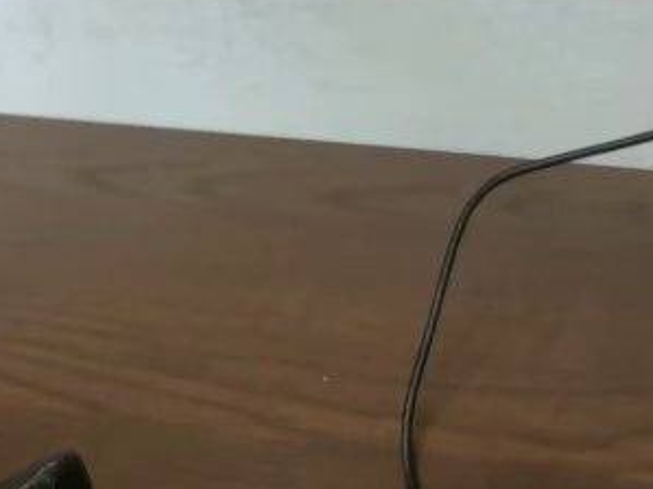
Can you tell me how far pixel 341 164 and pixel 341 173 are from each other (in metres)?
0.019

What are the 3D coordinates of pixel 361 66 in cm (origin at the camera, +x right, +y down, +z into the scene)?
(3.1, -14.9, 59.8)

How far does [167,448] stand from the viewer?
0.330 metres

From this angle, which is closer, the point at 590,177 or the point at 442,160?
the point at 590,177

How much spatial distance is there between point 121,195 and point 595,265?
347mm

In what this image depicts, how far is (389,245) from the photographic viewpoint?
0.475 m

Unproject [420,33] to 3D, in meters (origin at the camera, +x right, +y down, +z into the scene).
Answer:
(0.077, -0.171, 0.572)

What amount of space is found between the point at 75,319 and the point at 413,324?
7.42 inches

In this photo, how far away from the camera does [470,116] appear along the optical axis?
0.596 metres

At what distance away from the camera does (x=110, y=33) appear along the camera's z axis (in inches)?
25.18

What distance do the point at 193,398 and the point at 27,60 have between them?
0.439 meters

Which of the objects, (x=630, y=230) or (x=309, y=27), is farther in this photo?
(x=309, y=27)

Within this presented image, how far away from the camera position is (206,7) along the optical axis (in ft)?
1.991

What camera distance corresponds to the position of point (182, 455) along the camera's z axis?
0.327m

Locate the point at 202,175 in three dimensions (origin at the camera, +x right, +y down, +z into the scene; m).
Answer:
(-0.094, -0.054, 0.579)

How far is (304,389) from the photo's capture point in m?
0.358

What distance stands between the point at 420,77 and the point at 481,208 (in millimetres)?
140

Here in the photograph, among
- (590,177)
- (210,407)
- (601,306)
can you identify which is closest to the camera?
(210,407)

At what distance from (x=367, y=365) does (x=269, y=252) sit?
13.1 cm

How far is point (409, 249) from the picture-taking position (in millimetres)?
469

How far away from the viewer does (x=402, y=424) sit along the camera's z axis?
33.2 cm

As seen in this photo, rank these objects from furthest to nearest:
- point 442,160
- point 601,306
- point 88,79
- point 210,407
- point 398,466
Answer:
point 88,79
point 442,160
point 601,306
point 210,407
point 398,466

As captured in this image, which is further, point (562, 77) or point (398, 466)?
point (562, 77)
